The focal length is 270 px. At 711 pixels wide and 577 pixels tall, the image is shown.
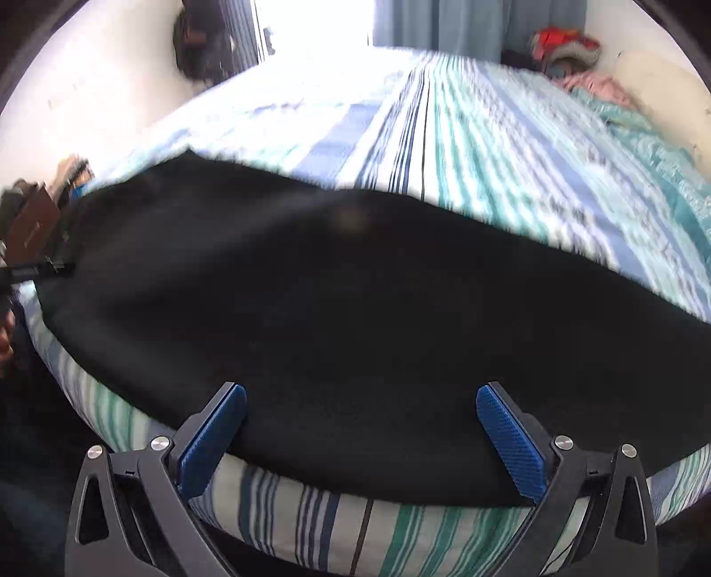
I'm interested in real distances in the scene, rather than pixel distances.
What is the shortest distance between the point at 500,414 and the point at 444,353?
0.044 metres

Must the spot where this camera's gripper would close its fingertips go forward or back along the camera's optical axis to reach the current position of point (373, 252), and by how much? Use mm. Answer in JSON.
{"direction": "forward", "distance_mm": 26}

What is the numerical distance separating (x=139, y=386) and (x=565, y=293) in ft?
0.858

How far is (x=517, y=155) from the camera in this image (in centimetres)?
27.2

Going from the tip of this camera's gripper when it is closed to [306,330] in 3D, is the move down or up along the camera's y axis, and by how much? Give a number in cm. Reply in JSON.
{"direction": "up", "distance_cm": 2.4}

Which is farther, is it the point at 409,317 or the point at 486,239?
the point at 486,239

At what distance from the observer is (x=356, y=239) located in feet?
0.524

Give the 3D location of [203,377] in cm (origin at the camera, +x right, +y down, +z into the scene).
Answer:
(-7.8, 3.6, 11.7)

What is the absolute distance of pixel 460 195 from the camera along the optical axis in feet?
0.663

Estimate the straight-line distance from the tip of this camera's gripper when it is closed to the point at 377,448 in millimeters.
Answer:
37

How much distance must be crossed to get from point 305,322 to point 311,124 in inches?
12.14

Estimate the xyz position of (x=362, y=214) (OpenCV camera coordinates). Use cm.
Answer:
(0.2, -5.8, 16.7)

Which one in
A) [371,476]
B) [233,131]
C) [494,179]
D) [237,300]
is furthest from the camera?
[233,131]

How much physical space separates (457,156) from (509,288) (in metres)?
0.186

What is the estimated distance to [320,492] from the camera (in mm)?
93

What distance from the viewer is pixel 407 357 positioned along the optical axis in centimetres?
12.4

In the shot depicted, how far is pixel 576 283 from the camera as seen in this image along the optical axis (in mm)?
143

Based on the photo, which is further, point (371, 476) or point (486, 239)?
point (486, 239)

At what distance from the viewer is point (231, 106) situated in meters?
0.435

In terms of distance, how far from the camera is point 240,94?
1.661 ft

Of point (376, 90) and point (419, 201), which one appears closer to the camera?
point (419, 201)

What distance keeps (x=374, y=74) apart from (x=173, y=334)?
76.2cm

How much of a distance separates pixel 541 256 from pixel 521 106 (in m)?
0.602

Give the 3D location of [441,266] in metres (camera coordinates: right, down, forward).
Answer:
(0.046, -0.022, 0.150)

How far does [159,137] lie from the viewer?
0.407 m

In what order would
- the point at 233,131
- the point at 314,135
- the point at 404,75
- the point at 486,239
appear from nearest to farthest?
the point at 486,239 < the point at 314,135 < the point at 233,131 < the point at 404,75

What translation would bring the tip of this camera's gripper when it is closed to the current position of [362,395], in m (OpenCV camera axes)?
(0.000, 0.003, -0.015)
